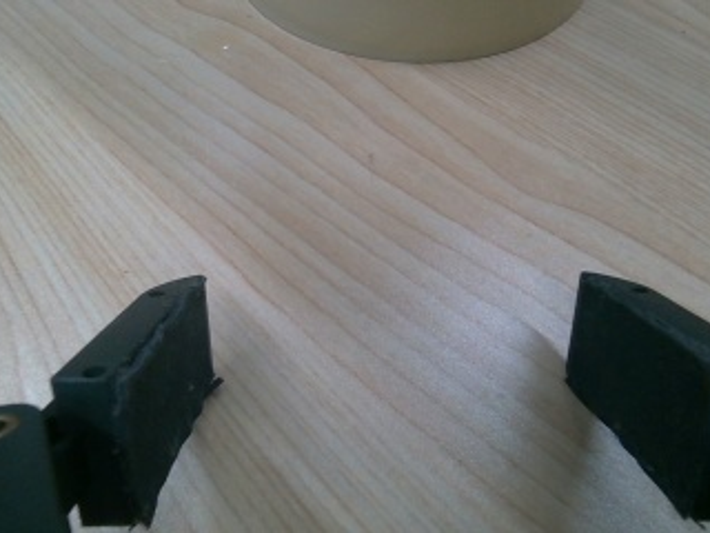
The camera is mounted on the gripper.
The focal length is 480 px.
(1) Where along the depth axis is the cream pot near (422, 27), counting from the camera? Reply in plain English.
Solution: The camera sees the cream pot near (422, 27) at a depth of 14.1cm.
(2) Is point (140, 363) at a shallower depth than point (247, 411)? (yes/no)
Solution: yes
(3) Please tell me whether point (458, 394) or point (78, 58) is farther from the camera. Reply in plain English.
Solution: Checking point (458, 394) against point (78, 58), the farther from the camera turns out to be point (78, 58).
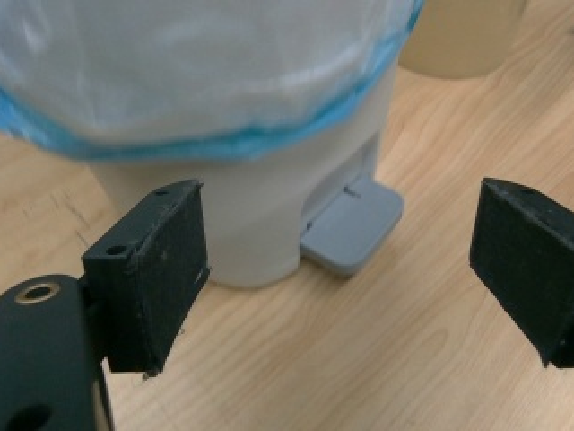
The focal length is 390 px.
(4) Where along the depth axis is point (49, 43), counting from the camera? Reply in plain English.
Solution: The camera sees point (49, 43) at a depth of 10.8cm.
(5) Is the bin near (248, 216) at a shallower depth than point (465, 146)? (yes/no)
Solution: yes
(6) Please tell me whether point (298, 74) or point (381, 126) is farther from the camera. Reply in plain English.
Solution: Checking point (298, 74) against point (381, 126), the farther from the camera turns out to be point (381, 126).
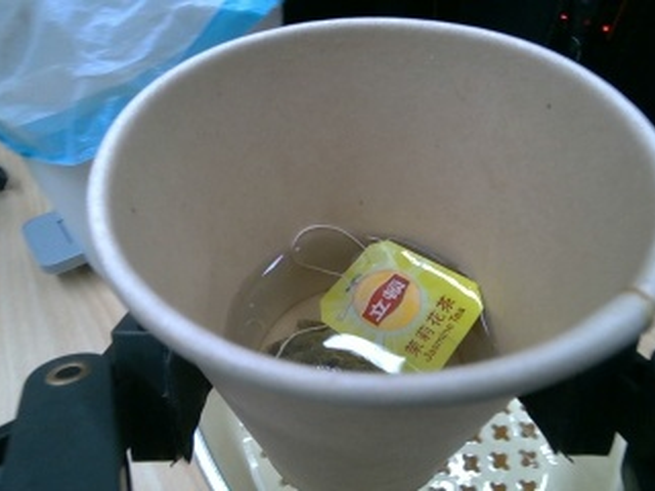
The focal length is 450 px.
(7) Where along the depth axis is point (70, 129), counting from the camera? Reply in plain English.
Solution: The camera sees point (70, 129) at a depth of 21.9cm.
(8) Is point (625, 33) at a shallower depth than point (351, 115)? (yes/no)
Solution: no
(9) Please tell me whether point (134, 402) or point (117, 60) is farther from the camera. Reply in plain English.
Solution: Checking point (134, 402) against point (117, 60), the farther from the camera turns out to be point (117, 60).
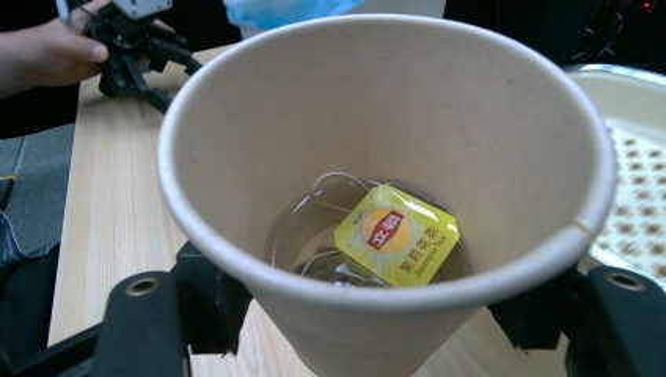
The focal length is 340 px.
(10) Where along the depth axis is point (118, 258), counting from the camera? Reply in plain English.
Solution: The camera sees point (118, 258) at a depth of 27.0cm.
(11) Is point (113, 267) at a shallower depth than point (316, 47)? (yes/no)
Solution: no
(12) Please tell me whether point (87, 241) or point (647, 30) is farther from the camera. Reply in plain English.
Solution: Checking point (87, 241) against point (647, 30), the farther from the camera turns out to be point (647, 30).
